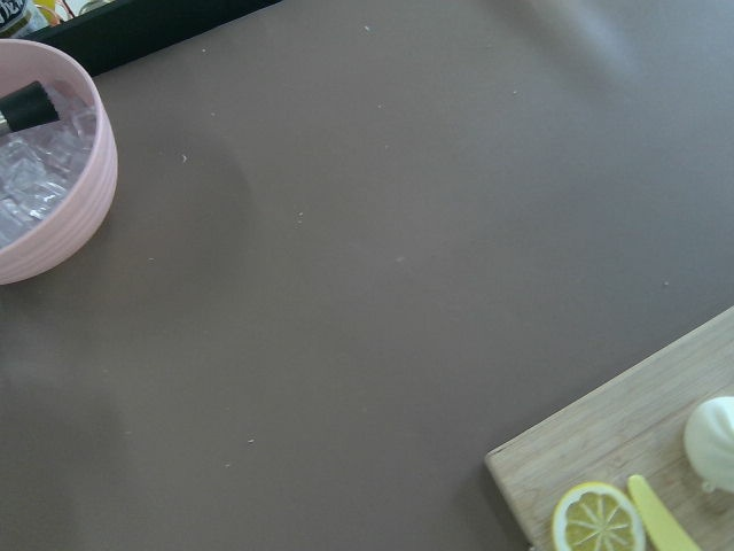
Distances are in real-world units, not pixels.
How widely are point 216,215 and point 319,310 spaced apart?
0.410 ft

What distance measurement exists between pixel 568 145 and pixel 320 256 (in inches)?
9.31

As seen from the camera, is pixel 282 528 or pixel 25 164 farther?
pixel 25 164

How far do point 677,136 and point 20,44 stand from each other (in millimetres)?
540

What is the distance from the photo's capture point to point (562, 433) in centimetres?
36.0

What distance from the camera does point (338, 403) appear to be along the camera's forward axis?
1.278 feet

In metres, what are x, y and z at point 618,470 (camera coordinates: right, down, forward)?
(0.165, 0.126, 0.350)

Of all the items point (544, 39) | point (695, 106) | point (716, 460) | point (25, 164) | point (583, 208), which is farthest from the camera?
point (544, 39)

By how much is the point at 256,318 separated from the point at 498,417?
196mm

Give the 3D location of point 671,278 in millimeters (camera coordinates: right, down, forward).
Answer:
(238, 0, 417)

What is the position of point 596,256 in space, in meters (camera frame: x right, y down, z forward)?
(0.183, -0.018, 0.425)

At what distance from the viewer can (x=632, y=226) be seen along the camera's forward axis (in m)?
0.434

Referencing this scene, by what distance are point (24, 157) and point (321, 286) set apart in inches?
9.48

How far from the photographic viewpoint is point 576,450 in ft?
1.166

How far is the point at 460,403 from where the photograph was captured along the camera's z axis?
1.268 ft

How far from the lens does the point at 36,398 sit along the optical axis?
1.308 feet

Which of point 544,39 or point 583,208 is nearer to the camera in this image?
point 583,208

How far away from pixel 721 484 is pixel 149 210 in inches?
18.29

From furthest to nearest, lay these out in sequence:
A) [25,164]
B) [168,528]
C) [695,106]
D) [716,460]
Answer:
[695,106] → [25,164] → [168,528] → [716,460]

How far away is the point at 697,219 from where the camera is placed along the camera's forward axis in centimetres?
43.4

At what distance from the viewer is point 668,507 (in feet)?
1.116

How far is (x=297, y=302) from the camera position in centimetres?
42.0
